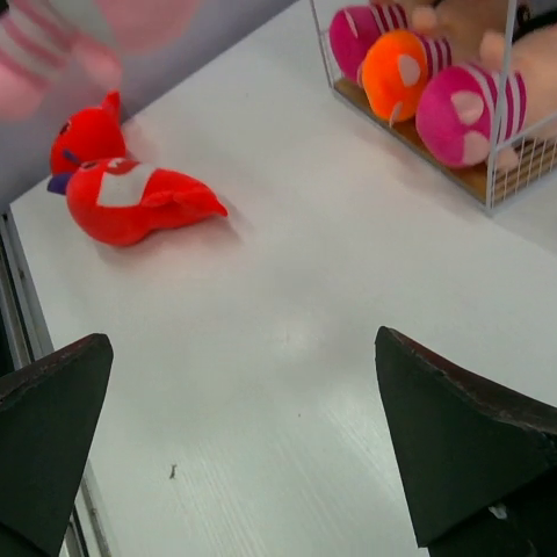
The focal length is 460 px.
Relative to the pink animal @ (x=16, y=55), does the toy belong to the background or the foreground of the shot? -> the background
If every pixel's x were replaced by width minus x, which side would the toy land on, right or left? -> right
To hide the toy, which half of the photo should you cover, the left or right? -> left
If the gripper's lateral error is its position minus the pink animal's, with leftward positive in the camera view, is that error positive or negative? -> negative
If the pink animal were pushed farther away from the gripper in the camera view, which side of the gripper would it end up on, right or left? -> left
